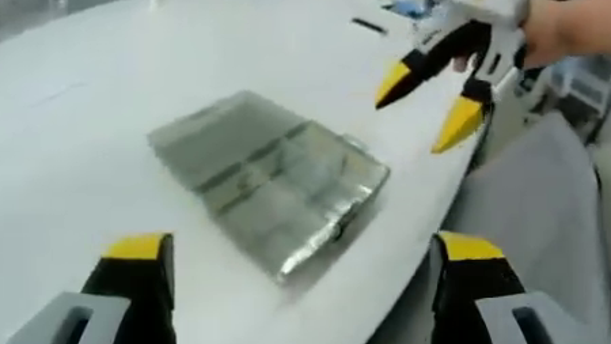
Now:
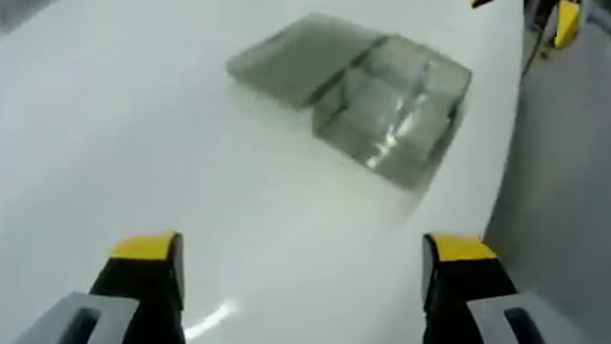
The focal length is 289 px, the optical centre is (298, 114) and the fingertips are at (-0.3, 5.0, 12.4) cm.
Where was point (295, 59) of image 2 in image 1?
[210, 139]
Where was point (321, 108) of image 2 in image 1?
[210, 198]
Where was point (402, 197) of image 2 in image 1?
[282, 298]
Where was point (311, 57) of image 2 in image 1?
[226, 139]
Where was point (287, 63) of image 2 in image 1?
[200, 143]
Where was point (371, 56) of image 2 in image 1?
[284, 145]
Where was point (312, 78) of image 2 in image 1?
[217, 164]
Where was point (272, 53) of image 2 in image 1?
[189, 131]
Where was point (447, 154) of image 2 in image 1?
[340, 259]
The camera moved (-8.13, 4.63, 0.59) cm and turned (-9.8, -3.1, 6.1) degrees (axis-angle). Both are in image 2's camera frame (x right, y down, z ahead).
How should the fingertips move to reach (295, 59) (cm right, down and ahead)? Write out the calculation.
Same point in image 1: (210, 139)
Lens distortion: small
With the camera's turn undone = (210, 139) rotated by (9.8, 3.1, -6.1) degrees = (228, 98)
Disparity in x = 228 − 295 = -67 px
Pixels from centre = 228 − 298 = -70 px
Depth = (focal length × move right − pixels from centre × move ahead) / disparity = (289 × (-8.13) − (-70) × 0.59) / (-67) = (-2349.57 − (-41.3)) / (-67) = -2308.27 / (-67) = 34.5 cm
Right of the camera = (x − centre x) × depth / focal length = (295 − 298) × 34.5 / 289 = -0.4 cm
Down from the camera = (y − centre y) × depth / focal length = (59 − 114) × 34.5 / 289 = -6.6 cm
From the fingertips = (right, down, depth) − fingertips = (-0.4, -6.6, 34.5) − (-0.3, 5.0, 12.4) = (-0.1, -11.6, 22.1) cm
Between the fingers? no
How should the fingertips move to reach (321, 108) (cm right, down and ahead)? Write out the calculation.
Same point in image 1: (210, 198)
Lens distortion: small
With the camera's turn undone = (210, 198) rotated by (9.8, 3.1, -6.1) degrees = (236, 153)
Disparity in x = 236 − 321 = -85 px
Pixels from centre = 236 − 298 = -62 px
Depth = (focal length × move right − pixels from centre × move ahead) / disparity = (289 × (-8.13) − (-62) × 0.59) / (-85) = (-2349.57 − (-36.58)) / (-85) = -2312.99 / (-85) = 27.2 cm
Right of the camera = (x − centre x) × depth / focal length = (321 − 298) × 27.2 / 289 = 2.2 cm
Down from the camera = (y − centre y) × depth / focal length = (108 − 114) × 27.2 / 289 = -0.6 cm
From the fingertips = (right, down, depth) − fingertips = (2.2, -0.6, 27.2) − (-0.3, 5.0, 12.4) = (2.5, -5.6, 14.8) cm
Between the fingers? no
